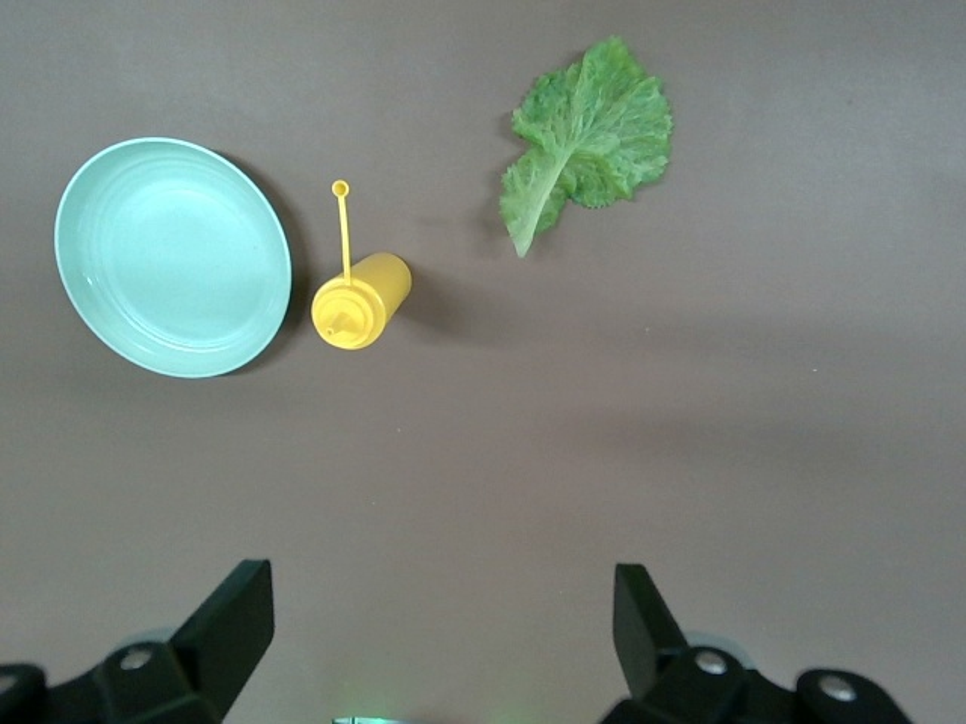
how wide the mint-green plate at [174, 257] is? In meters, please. 0.201 meters
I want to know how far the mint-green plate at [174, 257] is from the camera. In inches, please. 19.7 inches
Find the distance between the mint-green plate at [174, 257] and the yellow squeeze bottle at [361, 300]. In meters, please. 0.243 meters
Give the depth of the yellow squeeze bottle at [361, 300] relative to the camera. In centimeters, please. 36.3 centimeters
